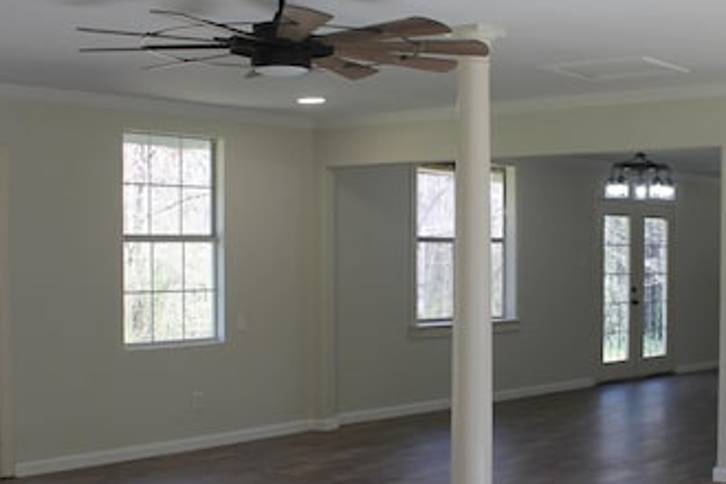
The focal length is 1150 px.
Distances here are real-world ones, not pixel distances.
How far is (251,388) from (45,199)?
2049 mm

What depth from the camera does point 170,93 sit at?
7101 mm

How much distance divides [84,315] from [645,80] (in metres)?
3.72

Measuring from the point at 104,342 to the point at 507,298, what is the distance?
4.06m

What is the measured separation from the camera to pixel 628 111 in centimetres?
682

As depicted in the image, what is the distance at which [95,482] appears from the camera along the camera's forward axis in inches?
268

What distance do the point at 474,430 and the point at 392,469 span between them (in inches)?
86.8

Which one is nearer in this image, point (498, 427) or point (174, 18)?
point (174, 18)

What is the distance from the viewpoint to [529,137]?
7219 millimetres

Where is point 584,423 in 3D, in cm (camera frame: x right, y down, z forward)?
(172, 141, 881)

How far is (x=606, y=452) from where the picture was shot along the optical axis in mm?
7572

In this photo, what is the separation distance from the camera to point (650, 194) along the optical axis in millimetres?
10226

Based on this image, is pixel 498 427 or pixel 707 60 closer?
pixel 707 60

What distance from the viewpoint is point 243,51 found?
3890 millimetres

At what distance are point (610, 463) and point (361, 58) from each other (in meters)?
4.02

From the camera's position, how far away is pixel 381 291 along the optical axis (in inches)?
365

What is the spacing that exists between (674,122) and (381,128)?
7.61 ft

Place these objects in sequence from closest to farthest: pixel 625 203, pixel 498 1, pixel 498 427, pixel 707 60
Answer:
pixel 498 1, pixel 707 60, pixel 498 427, pixel 625 203

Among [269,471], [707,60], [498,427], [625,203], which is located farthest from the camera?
[625,203]

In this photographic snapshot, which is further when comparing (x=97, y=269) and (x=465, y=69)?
(x=97, y=269)

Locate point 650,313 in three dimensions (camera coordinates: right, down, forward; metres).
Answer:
(3.08, 0.76, 12.13)

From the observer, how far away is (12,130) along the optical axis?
7029 mm

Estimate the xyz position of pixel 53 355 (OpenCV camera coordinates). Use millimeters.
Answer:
(-1895, 702, 7219)
